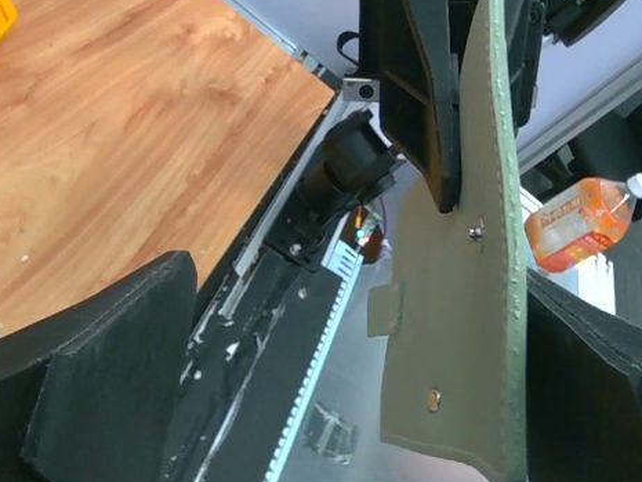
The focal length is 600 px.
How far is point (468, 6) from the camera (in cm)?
19.7
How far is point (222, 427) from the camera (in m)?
0.52
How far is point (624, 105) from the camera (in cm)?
266.7
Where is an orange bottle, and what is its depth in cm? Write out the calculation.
Location: (579, 224)
Edges: (574, 185), (607, 248)
Size in pixels = sqrt((607 - 574)^2 + (248 - 185)^2) = 71 px
Actual size ≈ 10.0 cm
Distance = focal length * actual size / size in pixels = 600 * 10.0 / 71 = 84.5 cm
